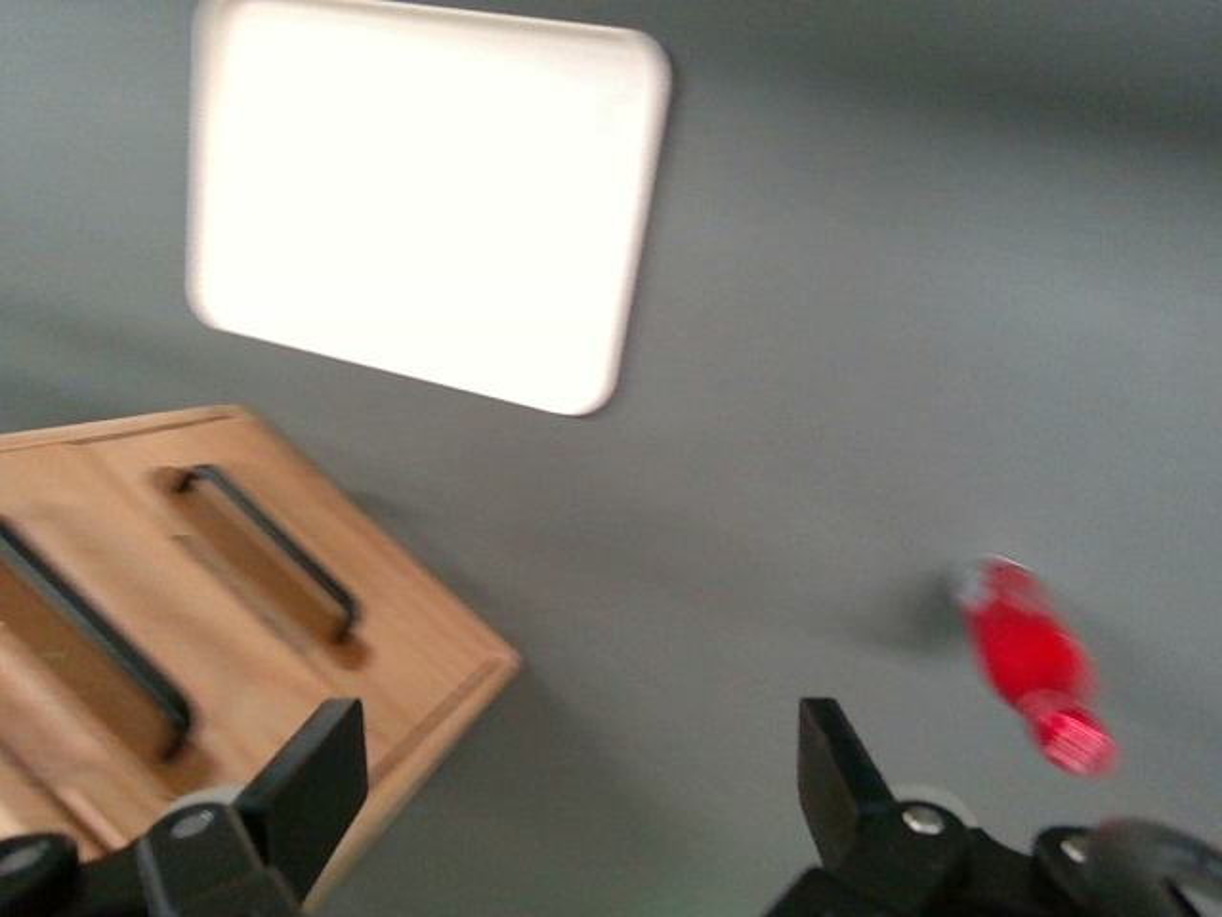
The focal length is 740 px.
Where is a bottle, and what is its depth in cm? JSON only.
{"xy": [1037, 667], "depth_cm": 38.3}
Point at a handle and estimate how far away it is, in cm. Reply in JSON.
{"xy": [20, 554], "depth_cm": 37.4}
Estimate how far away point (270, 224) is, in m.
0.608
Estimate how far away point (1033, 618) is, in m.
0.426
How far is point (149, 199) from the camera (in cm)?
63.7
